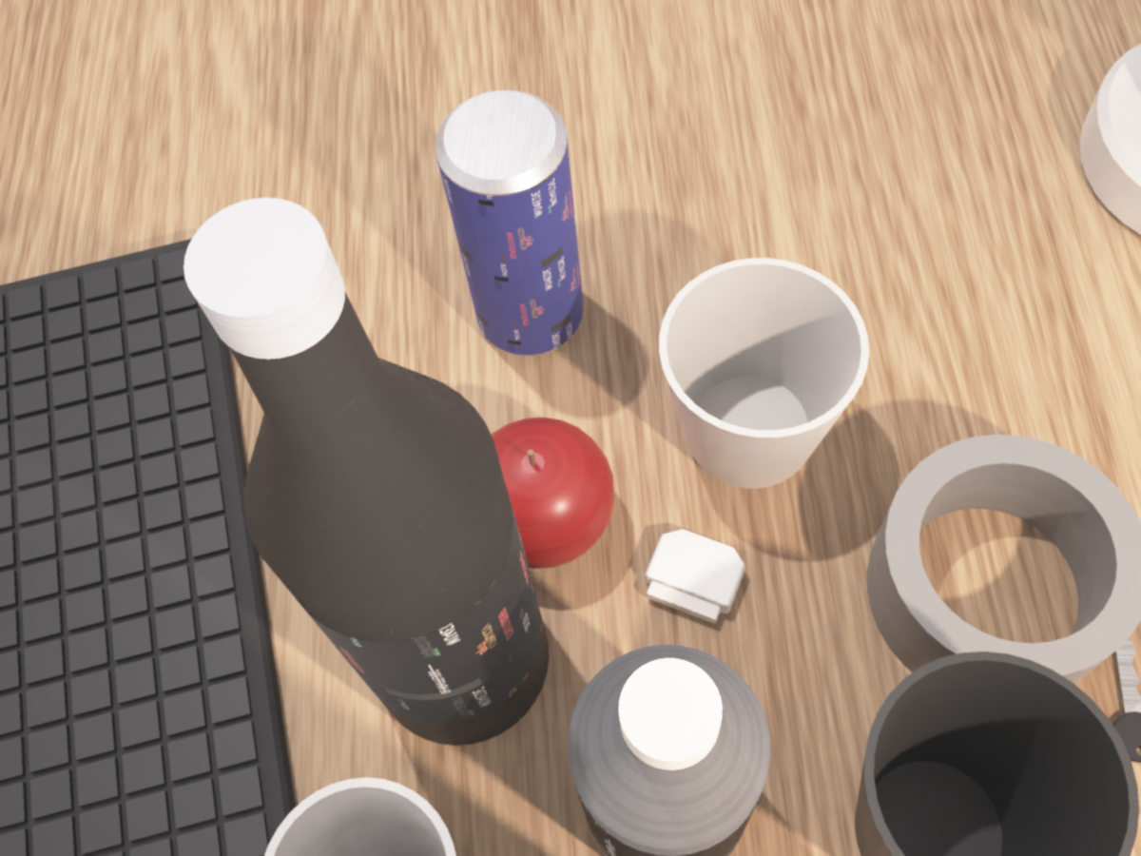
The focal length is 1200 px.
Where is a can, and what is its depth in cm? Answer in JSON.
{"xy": [513, 218], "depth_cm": 48.1}
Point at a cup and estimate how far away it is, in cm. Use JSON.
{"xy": [761, 366], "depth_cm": 56.0}
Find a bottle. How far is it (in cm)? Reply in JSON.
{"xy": [372, 486], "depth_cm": 30.9}
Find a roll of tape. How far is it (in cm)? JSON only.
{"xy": [1030, 496], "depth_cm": 51.1}
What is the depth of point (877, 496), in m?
0.540
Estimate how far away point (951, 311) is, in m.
0.580
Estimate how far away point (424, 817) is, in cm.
41.1
